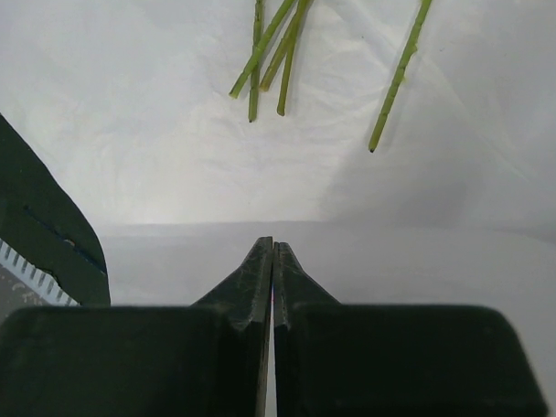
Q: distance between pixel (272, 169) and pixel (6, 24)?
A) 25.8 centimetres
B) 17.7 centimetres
A)
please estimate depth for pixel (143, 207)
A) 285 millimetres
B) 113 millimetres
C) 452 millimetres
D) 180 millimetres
A)
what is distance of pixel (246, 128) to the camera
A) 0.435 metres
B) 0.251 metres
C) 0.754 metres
B)
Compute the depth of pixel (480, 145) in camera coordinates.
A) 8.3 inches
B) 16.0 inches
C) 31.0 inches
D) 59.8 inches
A)
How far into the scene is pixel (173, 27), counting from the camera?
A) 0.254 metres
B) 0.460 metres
A)
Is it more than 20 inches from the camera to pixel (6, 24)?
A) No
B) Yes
A)
